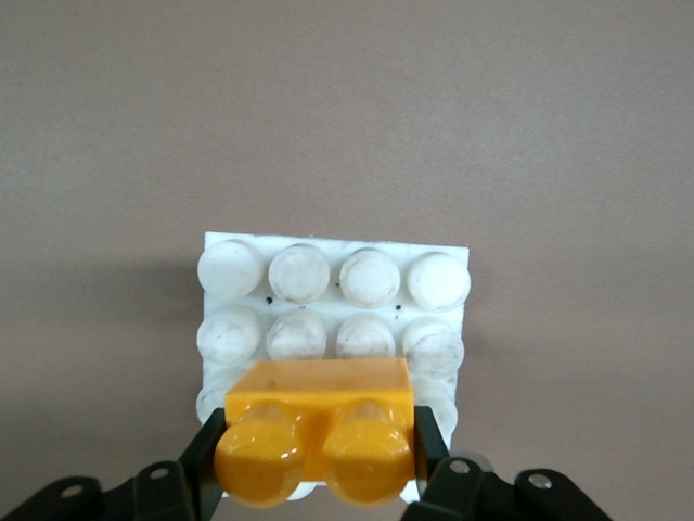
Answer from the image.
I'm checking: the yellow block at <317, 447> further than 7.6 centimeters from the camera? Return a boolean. true
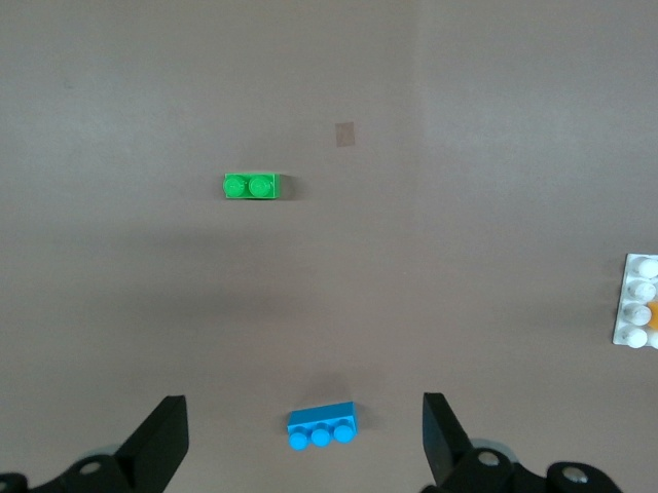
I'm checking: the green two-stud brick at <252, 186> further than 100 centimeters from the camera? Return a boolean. false
